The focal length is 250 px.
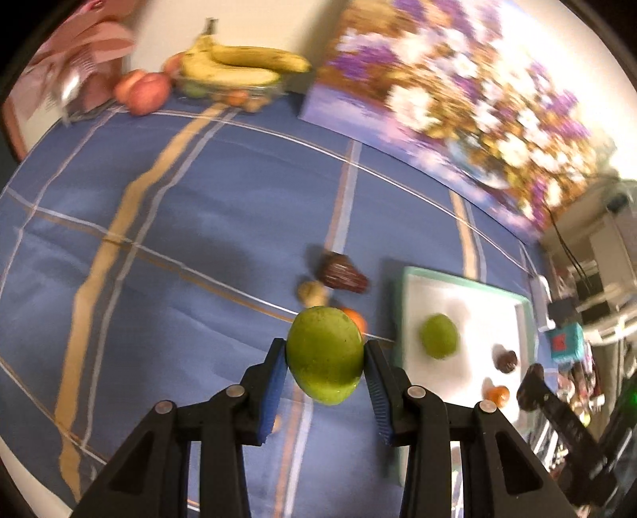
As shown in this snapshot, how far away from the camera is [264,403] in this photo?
0.07 meters

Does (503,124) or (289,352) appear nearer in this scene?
(289,352)

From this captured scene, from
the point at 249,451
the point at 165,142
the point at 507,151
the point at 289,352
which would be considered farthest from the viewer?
the point at 507,151

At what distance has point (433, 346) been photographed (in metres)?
0.22

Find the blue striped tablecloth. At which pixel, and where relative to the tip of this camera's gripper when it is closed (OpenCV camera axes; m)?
(199, 239), offset (-0.115, -0.072, 0.077)

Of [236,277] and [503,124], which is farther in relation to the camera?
[503,124]

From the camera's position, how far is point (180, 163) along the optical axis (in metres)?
0.23

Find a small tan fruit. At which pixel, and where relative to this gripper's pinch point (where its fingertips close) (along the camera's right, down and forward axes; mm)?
(313, 293), offset (-7, -23, 78)

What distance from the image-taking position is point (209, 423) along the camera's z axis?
0.06 m

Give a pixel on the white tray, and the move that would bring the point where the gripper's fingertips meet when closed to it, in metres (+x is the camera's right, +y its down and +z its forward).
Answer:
[462,297], offset (0.186, -0.011, 0.155)

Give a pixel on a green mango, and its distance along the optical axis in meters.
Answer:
[325,355], 0.099 meters

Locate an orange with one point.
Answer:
(354,319)

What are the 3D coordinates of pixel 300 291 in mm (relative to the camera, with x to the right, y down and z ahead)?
(-19, 10, 215)

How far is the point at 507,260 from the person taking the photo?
366 mm

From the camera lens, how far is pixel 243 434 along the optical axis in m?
0.06

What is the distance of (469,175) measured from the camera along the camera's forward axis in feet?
1.12

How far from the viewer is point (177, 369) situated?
16.5cm

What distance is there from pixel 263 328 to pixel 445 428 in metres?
0.17

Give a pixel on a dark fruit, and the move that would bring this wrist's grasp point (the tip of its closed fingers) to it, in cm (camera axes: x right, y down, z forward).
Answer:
(342,275), offset (1.9, -3.8, 8.4)

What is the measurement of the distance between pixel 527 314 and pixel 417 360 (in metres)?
0.26

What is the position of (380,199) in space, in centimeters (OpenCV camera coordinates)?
(7.5, -10.4, 29.6)

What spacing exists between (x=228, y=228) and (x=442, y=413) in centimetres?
22.3

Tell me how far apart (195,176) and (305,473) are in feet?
1.03
